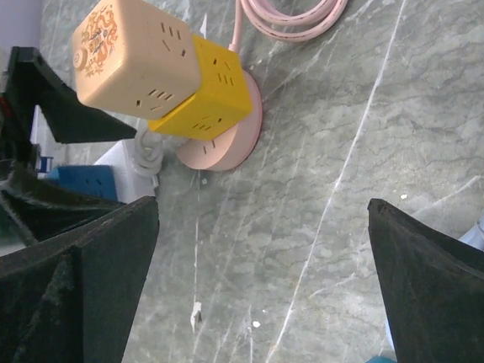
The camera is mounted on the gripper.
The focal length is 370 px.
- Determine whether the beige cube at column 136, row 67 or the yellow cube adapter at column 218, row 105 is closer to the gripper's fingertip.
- The beige cube
